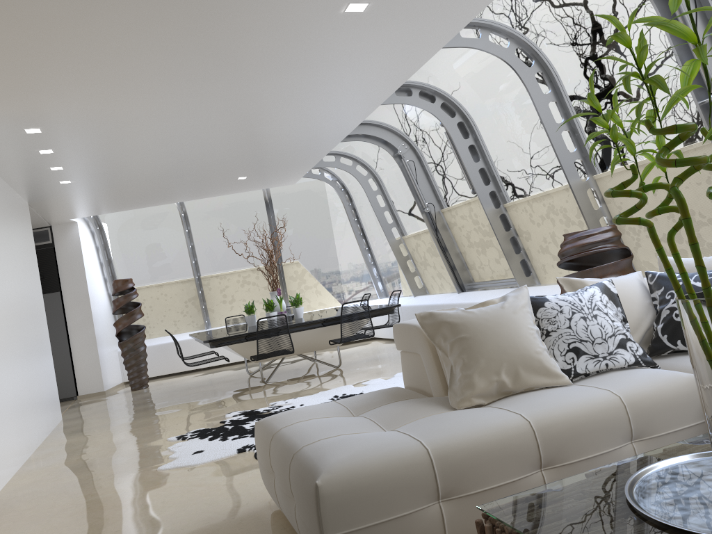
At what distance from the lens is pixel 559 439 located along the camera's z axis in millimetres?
2481

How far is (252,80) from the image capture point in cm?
505

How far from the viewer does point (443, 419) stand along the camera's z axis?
262cm

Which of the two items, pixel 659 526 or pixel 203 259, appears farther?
pixel 203 259

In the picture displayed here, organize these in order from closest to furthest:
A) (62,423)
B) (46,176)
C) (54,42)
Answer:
(54,42), (46,176), (62,423)

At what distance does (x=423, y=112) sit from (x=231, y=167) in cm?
261

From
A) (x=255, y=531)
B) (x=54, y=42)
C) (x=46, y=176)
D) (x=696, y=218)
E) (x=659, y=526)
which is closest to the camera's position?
(x=659, y=526)

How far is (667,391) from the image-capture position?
269cm

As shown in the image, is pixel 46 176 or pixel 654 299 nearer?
pixel 654 299

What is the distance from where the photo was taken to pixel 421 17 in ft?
14.3

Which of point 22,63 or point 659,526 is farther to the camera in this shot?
point 22,63

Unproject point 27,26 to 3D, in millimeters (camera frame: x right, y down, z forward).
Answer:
(-1899, -1388, 3564)

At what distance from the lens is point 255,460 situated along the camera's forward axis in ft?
14.3

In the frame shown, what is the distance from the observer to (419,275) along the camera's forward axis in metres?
10.2

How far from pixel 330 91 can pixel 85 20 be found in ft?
8.15

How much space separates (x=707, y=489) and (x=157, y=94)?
15.3ft

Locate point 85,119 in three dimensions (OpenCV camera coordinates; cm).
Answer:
(-234, -127, 532)

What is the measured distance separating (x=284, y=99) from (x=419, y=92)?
2.06 meters

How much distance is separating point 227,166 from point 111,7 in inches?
179

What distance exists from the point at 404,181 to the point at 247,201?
3.35m

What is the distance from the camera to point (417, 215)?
9.48 metres

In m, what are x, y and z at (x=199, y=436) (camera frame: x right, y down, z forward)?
(-1.40, 1.51, 5.49)

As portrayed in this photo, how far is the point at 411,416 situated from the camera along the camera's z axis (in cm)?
284
